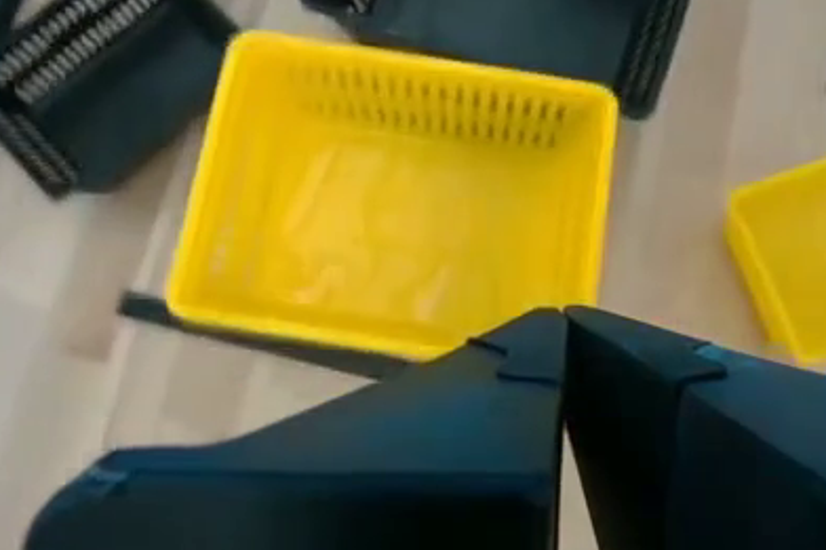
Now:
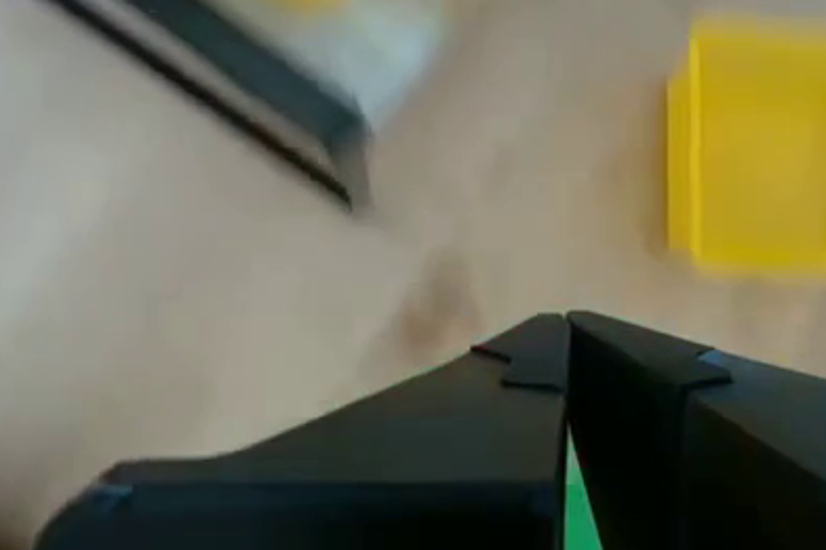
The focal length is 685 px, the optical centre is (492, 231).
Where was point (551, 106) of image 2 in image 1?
[645, 284]
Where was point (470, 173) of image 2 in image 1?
hidden
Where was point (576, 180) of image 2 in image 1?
[686, 328]
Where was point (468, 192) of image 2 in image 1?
hidden
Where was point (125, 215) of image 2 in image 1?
hidden
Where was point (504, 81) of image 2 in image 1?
[606, 280]
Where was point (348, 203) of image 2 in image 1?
hidden
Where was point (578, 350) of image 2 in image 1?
on the gripper
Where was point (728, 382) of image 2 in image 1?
on the gripper
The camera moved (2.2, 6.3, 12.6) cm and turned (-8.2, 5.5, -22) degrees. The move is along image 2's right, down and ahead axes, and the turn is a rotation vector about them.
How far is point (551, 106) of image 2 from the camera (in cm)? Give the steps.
Match in image 1: (645, 284)
Lens distortion: small
Corrected for the turn = (645, 284) rotated by (8.2, -5.5, 22) degrees = (566, 228)
Shift in y = 228 − 106 = 122 px
Pixels from centre = 228 − 231 = -3 px
Depth = (focal length × move down − pixels from centre × move ahead) ÷ shift = (685 × 6.3 − (-3) × 12.6) ÷ 122 = (4315.5 − (-37.8)) ÷ 122 = 4353.3 ÷ 122 = 35.7 cm
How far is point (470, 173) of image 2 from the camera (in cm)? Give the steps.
Match in image 1: hidden, so can't triangulate
Depth ≈ 34.8 cm
